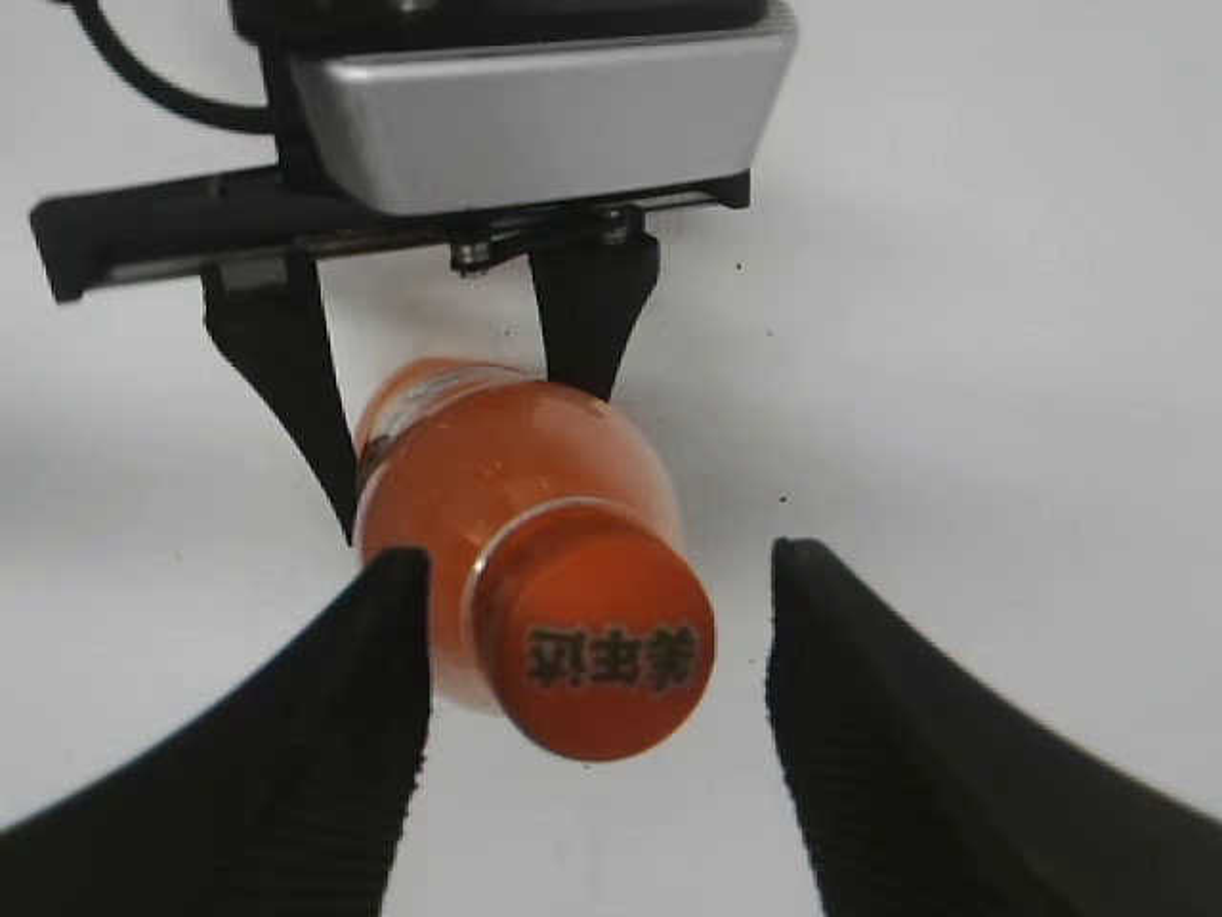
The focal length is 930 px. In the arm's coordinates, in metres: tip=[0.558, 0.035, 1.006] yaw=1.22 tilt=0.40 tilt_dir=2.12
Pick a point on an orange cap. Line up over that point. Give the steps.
Orange cap: pixel (592, 619)
Where the gripper would land: (606, 620)
Offset right in the picture: about -0.004 m
Offset up in the picture: about 0.002 m
Picture right, in the arm's axes = (cos(yaw), sin(yaw)) = (cos(1.22), sin(1.22)) = (0.344, 0.939)
Picture up, in the arm's axes = (-sin(yaw), cos(yaw)) = (-0.939, 0.344)
Move = offset right * picture right + offset up * picture up = -0.004 * (0.344, 0.939) + 0.002 * (-0.939, 0.344) = (-0.003, -0.003) m
Goal = tip + move = (0.558, 0.035) + (-0.003, -0.003) = (0.555, 0.032) m
Distance to move = sqrt((-0.003)^2 + (-0.003)^2) = 0.004 m
Lined up before the move (within 0.02 m)? 0.004 < 0.02, so yes
